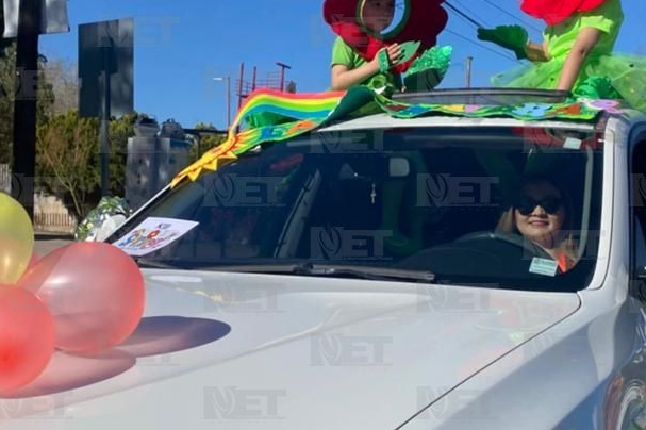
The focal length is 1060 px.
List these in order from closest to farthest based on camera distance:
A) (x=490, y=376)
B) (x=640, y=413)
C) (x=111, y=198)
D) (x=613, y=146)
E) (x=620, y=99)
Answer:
(x=490, y=376)
(x=640, y=413)
(x=613, y=146)
(x=620, y=99)
(x=111, y=198)

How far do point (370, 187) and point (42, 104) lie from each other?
114 ft

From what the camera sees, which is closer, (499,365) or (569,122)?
(499,365)

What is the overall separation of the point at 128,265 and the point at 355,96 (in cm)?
156

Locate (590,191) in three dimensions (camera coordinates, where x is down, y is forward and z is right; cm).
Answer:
(-7, 312, 77)

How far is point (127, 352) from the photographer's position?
7.71 feet

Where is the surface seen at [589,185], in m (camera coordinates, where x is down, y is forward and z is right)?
(-0.09, 3.13, 0.77)

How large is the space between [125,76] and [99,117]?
458 mm

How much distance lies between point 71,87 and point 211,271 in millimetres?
44611

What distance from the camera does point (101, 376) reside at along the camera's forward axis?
2203mm

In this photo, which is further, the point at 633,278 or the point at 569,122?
the point at 569,122

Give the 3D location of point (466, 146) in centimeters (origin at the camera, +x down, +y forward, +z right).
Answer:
(-22, 341, 46)

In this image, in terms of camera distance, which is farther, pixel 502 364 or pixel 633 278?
pixel 633 278

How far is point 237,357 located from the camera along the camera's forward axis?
222cm

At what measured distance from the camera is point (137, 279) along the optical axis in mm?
2418

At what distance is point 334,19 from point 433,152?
1638 mm

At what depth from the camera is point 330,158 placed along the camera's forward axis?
3631 mm

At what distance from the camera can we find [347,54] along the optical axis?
484 cm

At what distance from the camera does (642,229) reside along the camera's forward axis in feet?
10.5

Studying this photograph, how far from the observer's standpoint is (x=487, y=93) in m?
3.94

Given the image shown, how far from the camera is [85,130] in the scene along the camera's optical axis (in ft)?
108

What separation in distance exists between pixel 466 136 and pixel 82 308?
5.09 ft

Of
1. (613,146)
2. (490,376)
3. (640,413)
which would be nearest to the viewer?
(490,376)
